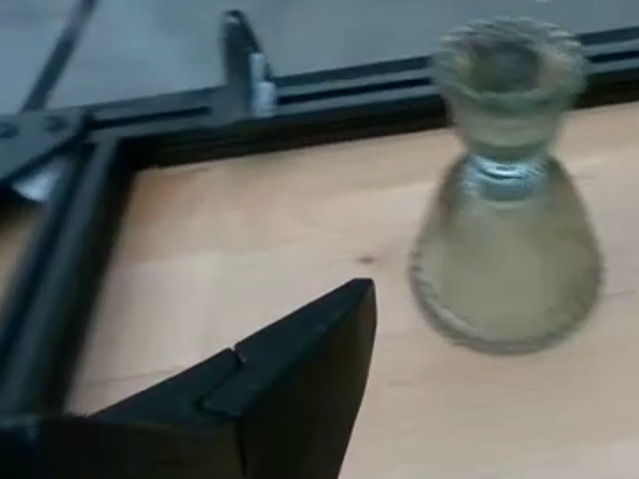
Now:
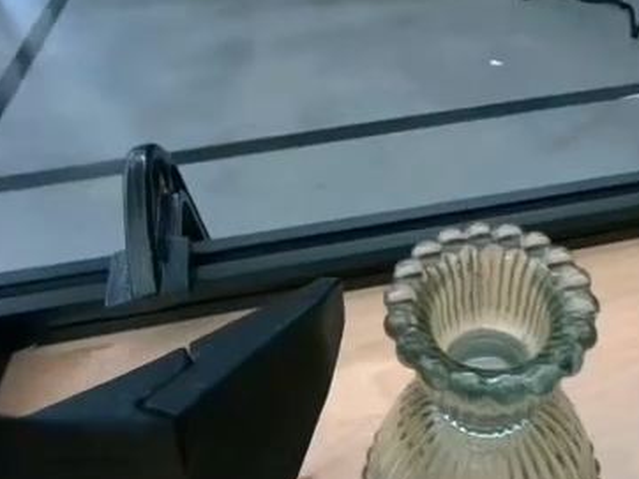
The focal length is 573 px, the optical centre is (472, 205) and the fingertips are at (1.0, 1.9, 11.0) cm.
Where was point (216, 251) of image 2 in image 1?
[294, 95]
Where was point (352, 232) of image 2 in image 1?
[406, 83]
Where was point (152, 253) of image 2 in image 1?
[245, 92]
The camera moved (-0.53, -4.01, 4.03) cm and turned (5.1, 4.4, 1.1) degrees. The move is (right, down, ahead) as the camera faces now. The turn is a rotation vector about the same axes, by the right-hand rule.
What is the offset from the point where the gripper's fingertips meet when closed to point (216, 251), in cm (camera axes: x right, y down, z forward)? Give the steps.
Same point in image 1: (294, 95)
Lens distortion: small
Corrected for the turn = (294, 95) rotated by (-5.1, -4.4, -1.1) degrees = (245, 149)
Parallax in y = 149 - 251 = -102 px
Pixels from centre = 149 - 205 = -56 px
Depth = (focal length × move down - pixels from centre × move ahead) / parallax = (573 × (-4.01) - (-56) × 4.03) / (-102) = (-2297.73 - (-225.68)) / (-102) = -2072.05 / (-102) = 20.3 cm
Right of the camera = (x - centre x) × depth / focal length = (216 - 472) × 20.3 / 573 = -9.1 cm
Down from the camera = (y - centre y) × depth / focal length = (251 - 205) × 20.3 / 573 = 1.6 cm
Offset = (right, down, depth) - fingertips = (-9.1, 1.6, 20.3) - (1.0, 1.9, 11.0) = (-10.1, -0.3, 9.3) cm
Between the fingers? no
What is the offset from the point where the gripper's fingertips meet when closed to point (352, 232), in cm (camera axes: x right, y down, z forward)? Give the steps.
Same point in image 1: (406, 83)
Lens distortion: small
Corrected for the turn = (406, 83) rotated by (-5.1, -4.4, -1.1) degrees = (360, 136)
Parallax in y = 136 - 232 = -96 px
Pixels from centre = 136 - 205 = -69 px
Depth = (focal length × move down - pixels from centre × move ahead) / parallax = (573 × (-4.01) - (-69) × 4.03) / (-96) = (-2297.73 - (-278.07)) / (-96) = -2019.66 / (-96) = 21.0 cm
Right of the camera = (x - centre x) × depth / focal length = (352 - 472) × 21.0 / 573 = -4.4 cm
Down from the camera = (y - centre y) × depth / focal length = (232 - 205) × 21.0 / 573 = 1.0 cm
Offset = (right, down, depth) - fingertips = (-4.4, 1.0, 21.0) - (1.0, 1.9, 11.0) = (-5.4, -0.9, 10.0) cm
Between the fingers? no
